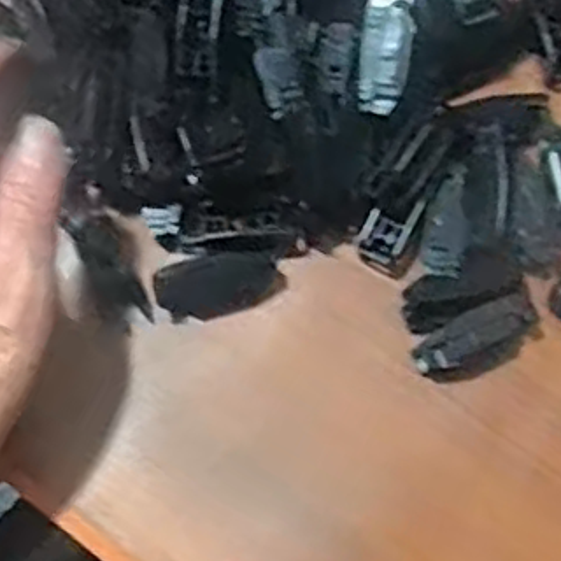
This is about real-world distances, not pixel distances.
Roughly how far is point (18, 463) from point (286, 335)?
0.115 meters

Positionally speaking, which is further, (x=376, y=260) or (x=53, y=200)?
(x=376, y=260)

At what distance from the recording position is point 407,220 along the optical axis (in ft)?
1.286

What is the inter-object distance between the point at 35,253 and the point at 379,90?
0.149m

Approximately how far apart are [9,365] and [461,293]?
178 millimetres

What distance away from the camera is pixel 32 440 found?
0.373 m

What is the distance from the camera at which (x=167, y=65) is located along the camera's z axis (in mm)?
362

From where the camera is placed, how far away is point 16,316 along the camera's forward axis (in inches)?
12.17

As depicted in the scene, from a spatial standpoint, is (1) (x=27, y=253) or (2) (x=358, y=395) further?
(2) (x=358, y=395)

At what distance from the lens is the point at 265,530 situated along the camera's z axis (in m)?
0.380

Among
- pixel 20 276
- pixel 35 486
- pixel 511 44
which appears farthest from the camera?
pixel 511 44

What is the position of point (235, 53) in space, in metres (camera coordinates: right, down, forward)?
(-0.017, -0.085, 0.368)

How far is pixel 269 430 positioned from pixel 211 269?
0.068 meters

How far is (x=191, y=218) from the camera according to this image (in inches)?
15.32

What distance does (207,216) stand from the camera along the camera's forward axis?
1.279 feet

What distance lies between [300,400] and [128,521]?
0.267 feet

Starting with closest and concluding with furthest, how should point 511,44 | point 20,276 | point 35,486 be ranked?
point 20,276
point 35,486
point 511,44

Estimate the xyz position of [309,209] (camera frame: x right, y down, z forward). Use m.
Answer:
(0.011, -0.028, 0.389)

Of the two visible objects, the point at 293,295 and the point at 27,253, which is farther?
the point at 293,295

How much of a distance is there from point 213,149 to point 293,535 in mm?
150

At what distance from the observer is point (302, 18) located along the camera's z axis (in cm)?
39.7

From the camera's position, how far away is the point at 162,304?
15.30 inches

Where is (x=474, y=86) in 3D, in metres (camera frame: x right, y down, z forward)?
(0.082, -0.082, 0.423)
